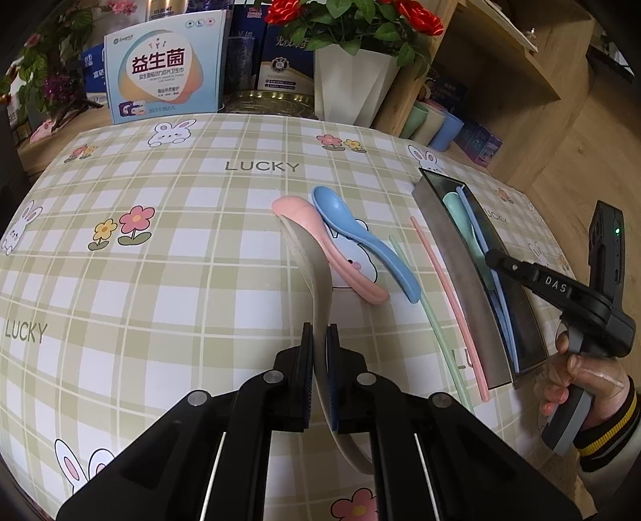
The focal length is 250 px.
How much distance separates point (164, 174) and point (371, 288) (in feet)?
0.87

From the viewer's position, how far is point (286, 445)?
12.8 cm

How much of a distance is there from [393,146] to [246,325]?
39.5 cm

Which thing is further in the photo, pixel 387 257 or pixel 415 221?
pixel 415 221

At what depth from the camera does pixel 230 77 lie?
1.441 feet

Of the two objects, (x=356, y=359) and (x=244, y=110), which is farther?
(x=244, y=110)

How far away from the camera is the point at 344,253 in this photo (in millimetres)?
230

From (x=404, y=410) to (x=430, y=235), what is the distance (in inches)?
10.08

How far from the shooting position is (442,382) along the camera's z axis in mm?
176

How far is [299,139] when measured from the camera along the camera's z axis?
0.34m

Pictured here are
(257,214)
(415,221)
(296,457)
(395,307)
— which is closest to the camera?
(296,457)

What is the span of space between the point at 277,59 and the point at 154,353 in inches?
26.49

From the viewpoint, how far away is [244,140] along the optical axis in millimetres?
310

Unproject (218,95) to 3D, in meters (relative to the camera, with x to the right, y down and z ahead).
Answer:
(-0.206, -0.349, 0.386)

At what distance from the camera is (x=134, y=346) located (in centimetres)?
13.6

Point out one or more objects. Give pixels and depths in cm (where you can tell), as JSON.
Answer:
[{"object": "blue spoon", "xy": [361, 237], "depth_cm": 22.6}, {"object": "green chopstick", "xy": [433, 321], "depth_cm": 20.8}, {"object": "beige spoon", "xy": [309, 265], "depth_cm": 13.9}, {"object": "pink chopstick", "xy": [455, 302], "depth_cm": 22.3}, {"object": "blue product box", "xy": [164, 68]}, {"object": "pink spoon", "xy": [305, 212], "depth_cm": 22.2}]

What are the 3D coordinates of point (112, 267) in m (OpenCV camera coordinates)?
(-0.184, 0.001, 0.163)

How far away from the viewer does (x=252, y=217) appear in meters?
0.23
